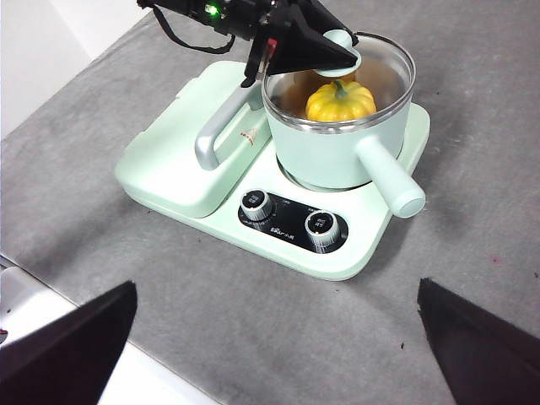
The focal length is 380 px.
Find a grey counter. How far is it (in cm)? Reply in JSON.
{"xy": [472, 126], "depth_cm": 50.2}
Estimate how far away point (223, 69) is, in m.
0.577
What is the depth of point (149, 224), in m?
0.548
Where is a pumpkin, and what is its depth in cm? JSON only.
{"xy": [339, 100], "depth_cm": 42.3}
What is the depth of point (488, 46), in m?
0.586
